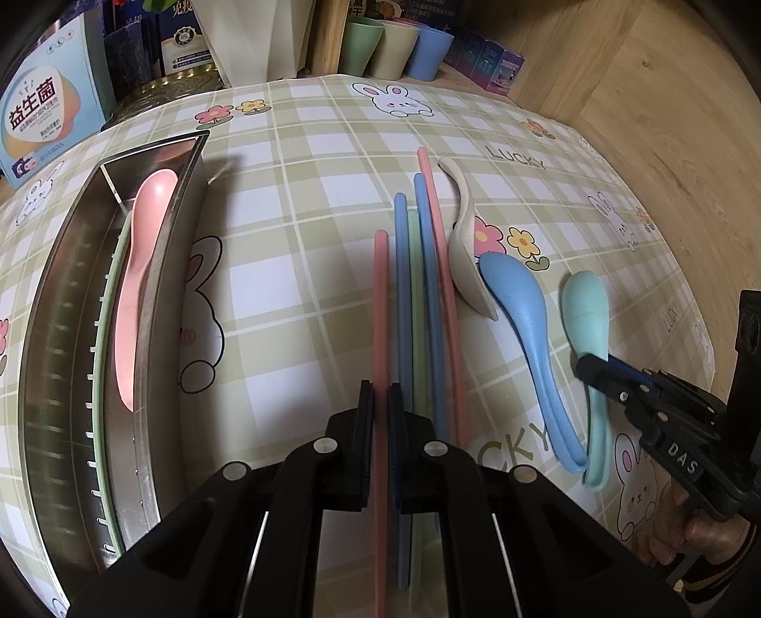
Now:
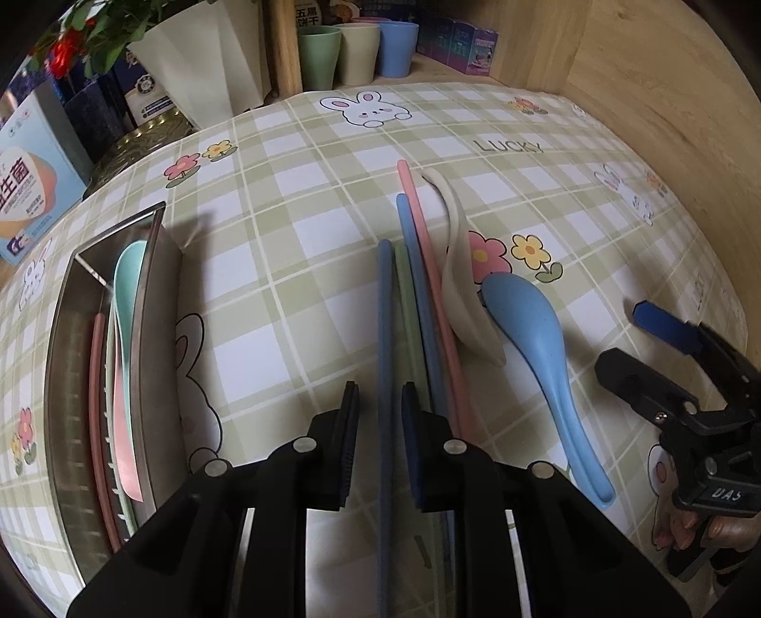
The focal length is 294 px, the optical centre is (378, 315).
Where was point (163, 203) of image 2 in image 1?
[206, 132]
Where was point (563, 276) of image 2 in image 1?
[549, 269]
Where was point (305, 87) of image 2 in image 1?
[339, 70]
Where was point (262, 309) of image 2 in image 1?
[283, 241]
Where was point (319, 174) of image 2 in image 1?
[348, 144]
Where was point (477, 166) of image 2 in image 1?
[486, 167]
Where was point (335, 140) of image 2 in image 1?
[363, 120]
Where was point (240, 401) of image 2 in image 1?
[248, 319]
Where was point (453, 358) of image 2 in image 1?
[451, 310]
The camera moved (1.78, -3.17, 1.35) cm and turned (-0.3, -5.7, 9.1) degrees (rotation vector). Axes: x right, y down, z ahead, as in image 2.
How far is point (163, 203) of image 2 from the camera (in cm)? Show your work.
Same point in image 1: (206, 132)
Lens distortion: too large to triangulate
Depth by eye: about 13.0 cm
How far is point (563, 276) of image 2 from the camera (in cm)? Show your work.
Same point in image 1: (549, 269)
Lens distortion: too large to triangulate
Depth by eye: about 16.7 cm
